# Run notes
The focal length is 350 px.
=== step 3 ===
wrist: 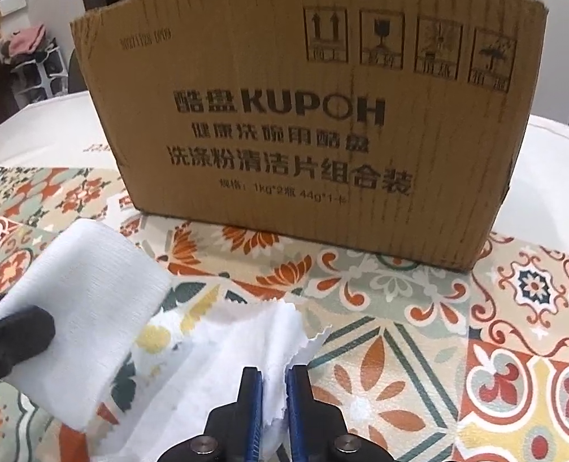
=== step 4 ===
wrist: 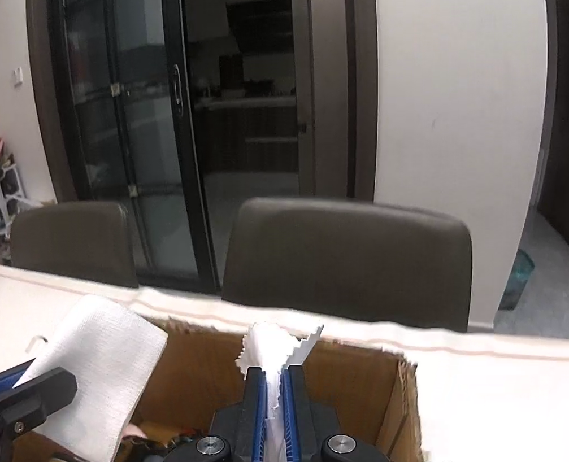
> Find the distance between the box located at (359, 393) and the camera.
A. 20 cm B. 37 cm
A. 20 cm
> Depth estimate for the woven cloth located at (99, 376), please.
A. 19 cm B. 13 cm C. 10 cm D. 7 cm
B. 13 cm
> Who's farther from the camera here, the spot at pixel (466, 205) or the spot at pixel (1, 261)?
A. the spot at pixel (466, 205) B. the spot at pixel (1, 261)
B. the spot at pixel (1, 261)
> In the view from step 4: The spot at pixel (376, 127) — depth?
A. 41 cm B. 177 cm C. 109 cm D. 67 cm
C. 109 cm
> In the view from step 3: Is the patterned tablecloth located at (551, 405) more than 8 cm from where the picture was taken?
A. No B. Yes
B. Yes
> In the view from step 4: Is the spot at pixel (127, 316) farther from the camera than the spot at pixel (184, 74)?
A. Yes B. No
B. No
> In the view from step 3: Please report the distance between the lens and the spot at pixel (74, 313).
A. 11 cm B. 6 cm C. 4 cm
A. 11 cm
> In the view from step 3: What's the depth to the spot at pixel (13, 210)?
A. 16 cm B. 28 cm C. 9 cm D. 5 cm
B. 28 cm
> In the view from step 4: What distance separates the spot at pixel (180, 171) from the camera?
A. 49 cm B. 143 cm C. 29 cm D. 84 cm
B. 143 cm
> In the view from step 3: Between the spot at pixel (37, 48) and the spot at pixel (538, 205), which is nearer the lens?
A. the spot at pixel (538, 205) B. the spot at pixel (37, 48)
A. the spot at pixel (538, 205)
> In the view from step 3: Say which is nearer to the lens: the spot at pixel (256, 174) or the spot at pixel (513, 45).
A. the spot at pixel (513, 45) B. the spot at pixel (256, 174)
A. the spot at pixel (513, 45)
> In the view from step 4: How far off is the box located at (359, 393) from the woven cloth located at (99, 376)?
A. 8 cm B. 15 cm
B. 15 cm
